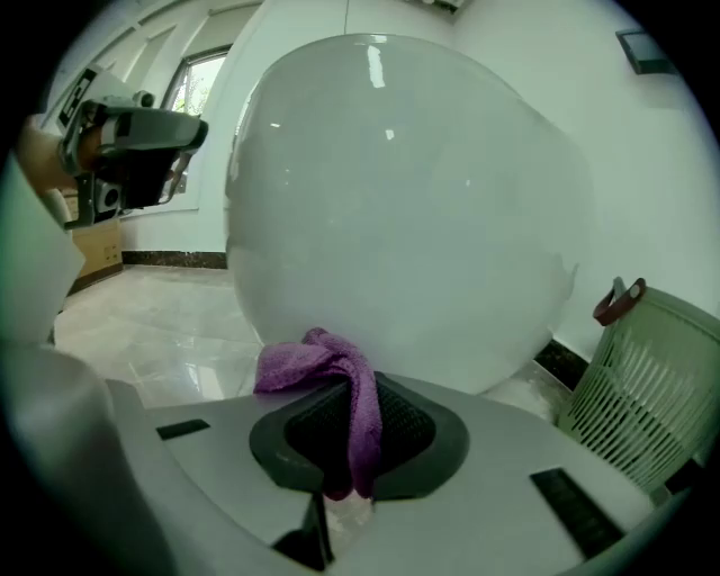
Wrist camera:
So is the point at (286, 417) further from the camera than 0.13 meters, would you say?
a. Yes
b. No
b.
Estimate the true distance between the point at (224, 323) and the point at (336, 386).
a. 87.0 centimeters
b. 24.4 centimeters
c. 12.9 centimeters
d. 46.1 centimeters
d.
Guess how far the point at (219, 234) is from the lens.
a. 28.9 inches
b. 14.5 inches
a.
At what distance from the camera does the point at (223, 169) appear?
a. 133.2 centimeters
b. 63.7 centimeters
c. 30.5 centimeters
b.
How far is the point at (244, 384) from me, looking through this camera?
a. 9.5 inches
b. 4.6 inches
a.
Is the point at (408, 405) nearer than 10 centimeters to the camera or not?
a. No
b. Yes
b.
